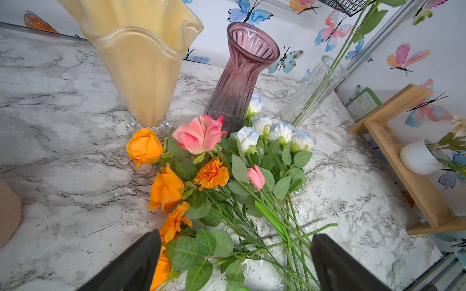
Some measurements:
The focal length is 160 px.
Operator: If you swept your gaze across the photo from one side edge to the other, which edge, right or left, should you start from to reach the orange rose at (x=144, y=149) as late as possible?
Robot: Right
Operator: From the camera's view, to catch the creamy yellow vase at (x=141, y=33) before it topples sideways into the orange marigold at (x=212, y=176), put the support on its right or left side?
Robot: Right
Operator: If the photo is flipped horizontally, on which side of the orange marigold would the creamy yellow vase at (x=141, y=33) appear: left or right?
Robot: Right
Operator: Suppose a light puff of air blows the orange rose at (x=144, y=149) slightly toward the camera's left. Do the orange rose at (x=144, y=149) and the purple vase at (x=240, y=69) end up closer together or further apart?
Robot: Further apart
